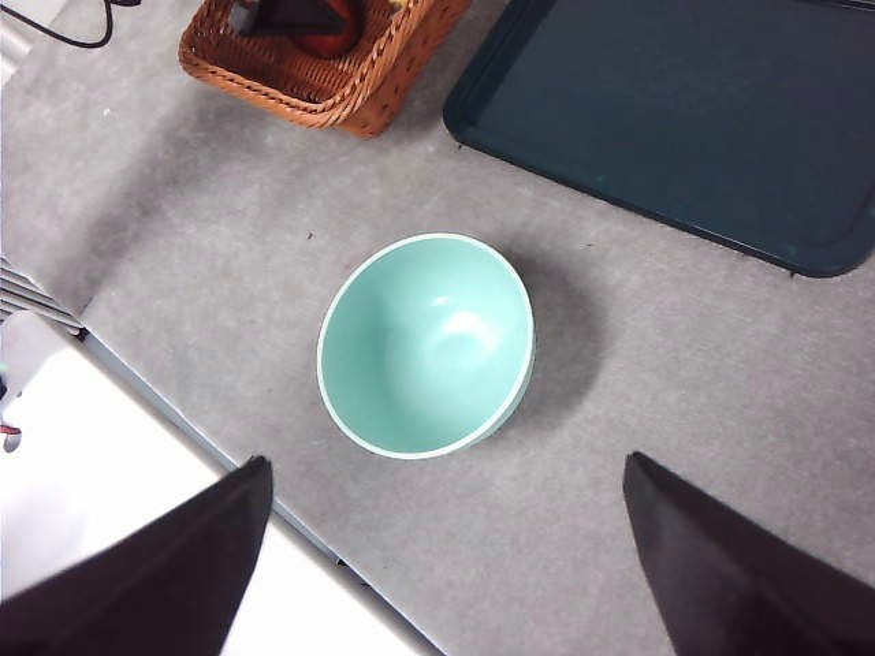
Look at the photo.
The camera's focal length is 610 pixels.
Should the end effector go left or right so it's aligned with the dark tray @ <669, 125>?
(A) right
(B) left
A

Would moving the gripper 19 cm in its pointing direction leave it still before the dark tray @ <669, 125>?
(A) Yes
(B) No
A

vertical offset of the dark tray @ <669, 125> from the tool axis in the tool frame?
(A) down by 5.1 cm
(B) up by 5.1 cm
B

